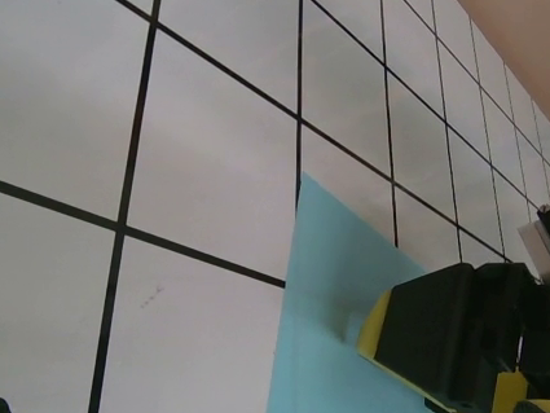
Query: Give the range difference of point <410, 158> relative to point <35, 394>. Measure in inches. Reply in plain English.
Result: The depth gap between point <35, 394> and the farther point <410, 158> is 9.6 in.
Query: Give the range difference of point <444, 317> relative to point <52, 238>. Measure in inches. Reply in plain English.
Result: The depth gap between point <52, 238> and the farther point <444, 317> is 1.9 in.
Query: Give the range difference of point <329, 223> relative to point <166, 313>. Measure in inches. Reply in plain English.
Result: The depth gap between point <166, 313> and the farther point <329, 223> is 3.9 in.
Query: How much distance separates the camera from point <276, 170>, in inches? Reply in plain English.
Result: Seen from the camera, point <276, 170> lies at a depth of 10.5 in.
